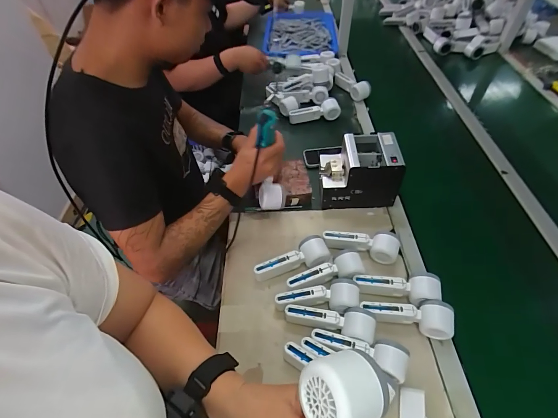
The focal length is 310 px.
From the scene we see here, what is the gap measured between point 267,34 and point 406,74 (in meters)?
0.634

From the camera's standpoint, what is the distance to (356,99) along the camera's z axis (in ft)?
3.488

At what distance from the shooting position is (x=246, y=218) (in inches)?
30.65

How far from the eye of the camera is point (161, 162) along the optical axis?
2.018ft

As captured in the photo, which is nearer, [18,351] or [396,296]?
[18,351]

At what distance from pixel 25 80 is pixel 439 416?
1440 millimetres

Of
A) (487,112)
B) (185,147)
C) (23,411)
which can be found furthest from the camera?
(487,112)

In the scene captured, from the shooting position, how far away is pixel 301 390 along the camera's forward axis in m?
0.264

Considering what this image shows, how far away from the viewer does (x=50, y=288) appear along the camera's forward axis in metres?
0.218

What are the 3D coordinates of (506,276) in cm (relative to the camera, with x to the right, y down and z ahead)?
(54.8, 16.3, 74.5)

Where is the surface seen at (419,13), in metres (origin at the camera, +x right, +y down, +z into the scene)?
(0.592, -0.823, 1.300)

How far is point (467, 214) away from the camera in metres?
0.855

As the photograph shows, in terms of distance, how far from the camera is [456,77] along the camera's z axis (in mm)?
1254

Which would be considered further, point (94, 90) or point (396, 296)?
point (396, 296)

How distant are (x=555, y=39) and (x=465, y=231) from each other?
91.3cm

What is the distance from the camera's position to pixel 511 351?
671mm

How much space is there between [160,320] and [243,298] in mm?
309

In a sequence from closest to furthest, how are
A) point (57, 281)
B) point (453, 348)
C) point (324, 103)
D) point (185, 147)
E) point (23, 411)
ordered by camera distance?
1. point (23, 411)
2. point (57, 281)
3. point (453, 348)
4. point (185, 147)
5. point (324, 103)

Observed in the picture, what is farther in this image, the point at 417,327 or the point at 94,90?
the point at 417,327

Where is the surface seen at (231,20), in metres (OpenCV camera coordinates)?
(-0.244, -0.973, 1.599)

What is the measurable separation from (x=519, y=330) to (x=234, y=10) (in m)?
1.652

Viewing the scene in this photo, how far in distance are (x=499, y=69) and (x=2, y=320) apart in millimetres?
1575

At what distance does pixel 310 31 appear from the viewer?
4.416 ft
